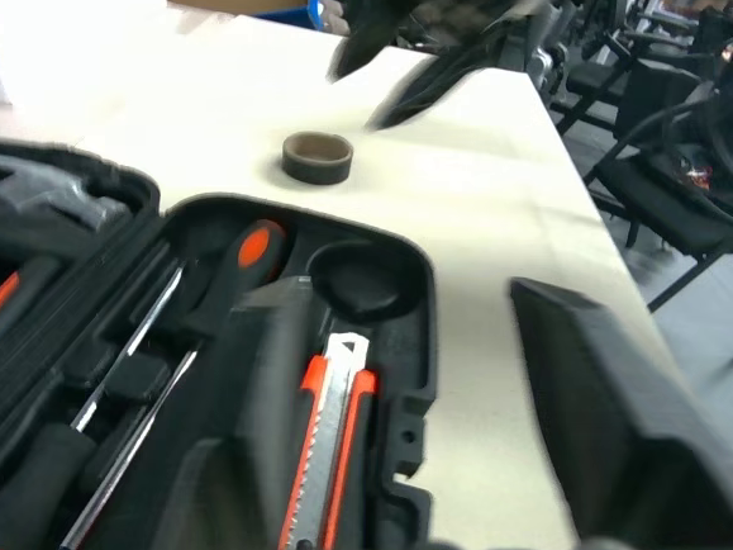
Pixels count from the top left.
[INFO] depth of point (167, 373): 7.1 inches
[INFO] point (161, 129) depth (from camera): 13.8 inches
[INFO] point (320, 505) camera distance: 6.0 inches
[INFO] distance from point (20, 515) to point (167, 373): 2.3 inches
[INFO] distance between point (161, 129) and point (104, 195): 4.4 inches
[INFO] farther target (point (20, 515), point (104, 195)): point (104, 195)
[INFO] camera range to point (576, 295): 3.4 inches
